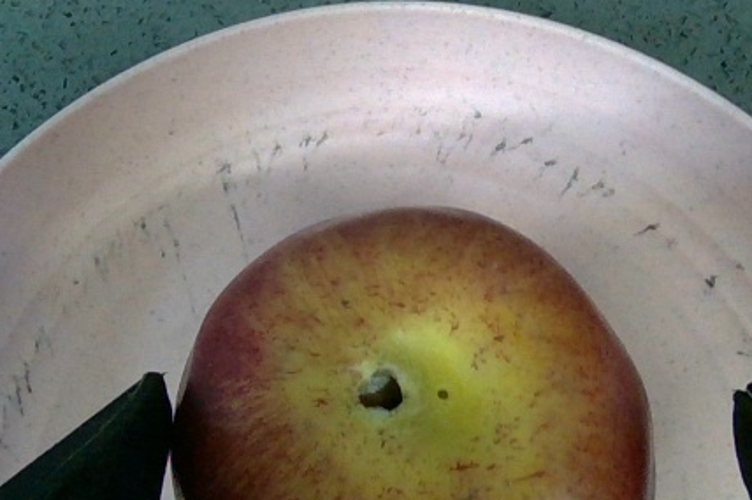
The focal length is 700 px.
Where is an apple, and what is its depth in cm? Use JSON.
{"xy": [412, 446], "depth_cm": 8.5}
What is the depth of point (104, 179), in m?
0.166
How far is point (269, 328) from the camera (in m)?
0.095
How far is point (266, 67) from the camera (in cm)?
17.0
